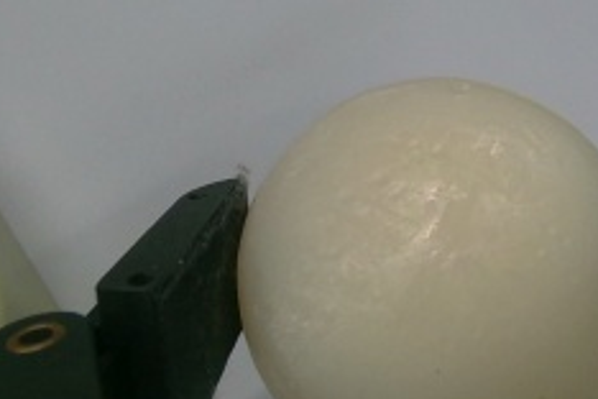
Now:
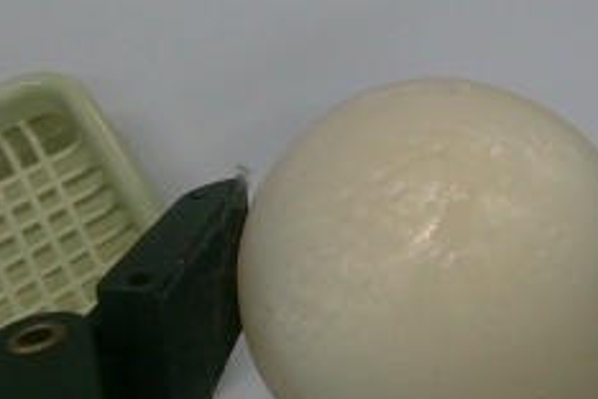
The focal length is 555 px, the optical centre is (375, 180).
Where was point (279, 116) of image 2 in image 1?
[129, 103]
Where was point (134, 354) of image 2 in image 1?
on the gripper
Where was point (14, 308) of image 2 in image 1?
out of view
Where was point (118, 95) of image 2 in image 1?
out of view
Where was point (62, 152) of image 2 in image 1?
out of view
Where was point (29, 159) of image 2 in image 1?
out of view
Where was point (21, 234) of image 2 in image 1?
out of view
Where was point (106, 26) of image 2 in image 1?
out of view
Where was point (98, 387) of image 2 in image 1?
on the gripper
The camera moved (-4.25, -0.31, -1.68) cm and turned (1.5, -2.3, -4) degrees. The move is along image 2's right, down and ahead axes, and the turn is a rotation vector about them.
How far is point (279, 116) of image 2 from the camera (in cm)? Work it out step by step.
Same point in image 1: (129, 103)
Lens distortion: small
Without the rotation = (129, 103) rotated by (-1.5, 2.3, 4) degrees = (161, 103)
Parallax in x = 161 - 279 = -118 px
Pixels from centre = 161 - 375 = -214 px
Depth = (focal length × move right - pixels from centre × move ahead) / parallax = (555 × (-4.25) - (-214) × (-1.68)) / (-118) = (-2358.75 - 359.52) / (-118) = -2718.27 / (-118) = 23.0 cm
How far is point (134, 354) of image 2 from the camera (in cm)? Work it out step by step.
Same point in image 1: it moves with the camera, so can't triangulate
Depth by eye ≈ 6.7 cm
